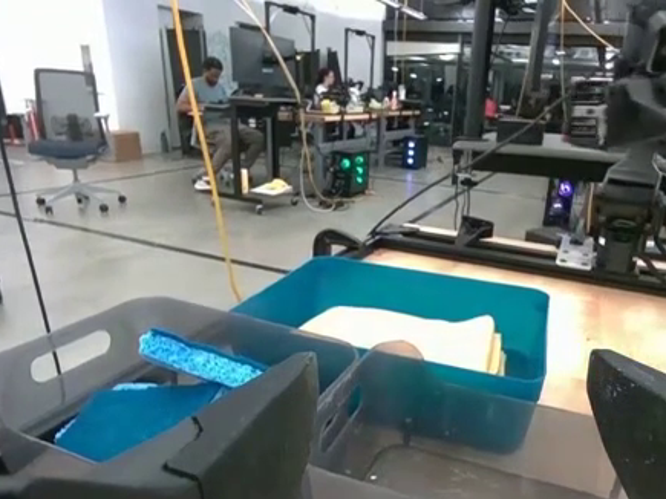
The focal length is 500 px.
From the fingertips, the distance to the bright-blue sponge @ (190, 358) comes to 0.233 m.
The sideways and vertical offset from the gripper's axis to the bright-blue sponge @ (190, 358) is 0.138 m left and 0.090 m down.
